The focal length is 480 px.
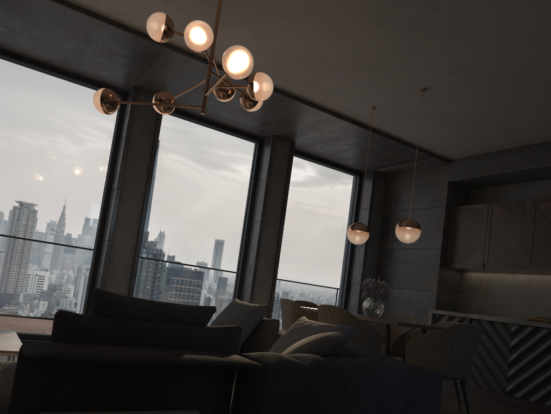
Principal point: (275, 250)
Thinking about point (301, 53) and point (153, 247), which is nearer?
point (301, 53)

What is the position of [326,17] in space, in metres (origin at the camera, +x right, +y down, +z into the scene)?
(0.40, -1.83, 3.73)

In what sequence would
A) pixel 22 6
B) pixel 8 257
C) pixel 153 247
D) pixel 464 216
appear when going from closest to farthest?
pixel 22 6
pixel 8 257
pixel 153 247
pixel 464 216

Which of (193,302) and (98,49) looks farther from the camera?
(193,302)

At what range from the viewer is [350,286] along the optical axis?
24.6 feet

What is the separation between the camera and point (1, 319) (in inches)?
197

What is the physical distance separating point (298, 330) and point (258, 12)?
100 inches

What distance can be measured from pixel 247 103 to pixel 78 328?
2521 millimetres

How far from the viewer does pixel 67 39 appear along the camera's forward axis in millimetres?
4564

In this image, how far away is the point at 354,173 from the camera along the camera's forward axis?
25.0 feet

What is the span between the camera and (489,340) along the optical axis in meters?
5.63

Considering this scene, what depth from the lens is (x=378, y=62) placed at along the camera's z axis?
4.31m

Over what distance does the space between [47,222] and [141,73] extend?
1.93 metres

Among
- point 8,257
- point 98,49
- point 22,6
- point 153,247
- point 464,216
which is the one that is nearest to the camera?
point 22,6

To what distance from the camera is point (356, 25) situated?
12.4ft

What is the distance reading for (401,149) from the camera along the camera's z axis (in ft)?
20.9

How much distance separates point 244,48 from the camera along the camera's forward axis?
2765 millimetres

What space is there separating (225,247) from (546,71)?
4.08m

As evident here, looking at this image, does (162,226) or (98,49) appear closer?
(98,49)

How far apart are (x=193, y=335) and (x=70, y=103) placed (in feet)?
14.5

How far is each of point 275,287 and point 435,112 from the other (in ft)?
10.3

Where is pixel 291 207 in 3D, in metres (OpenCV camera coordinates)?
(0.24, -0.63, 7.00)

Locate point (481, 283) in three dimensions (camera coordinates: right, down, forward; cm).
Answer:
(283, 45, 651)
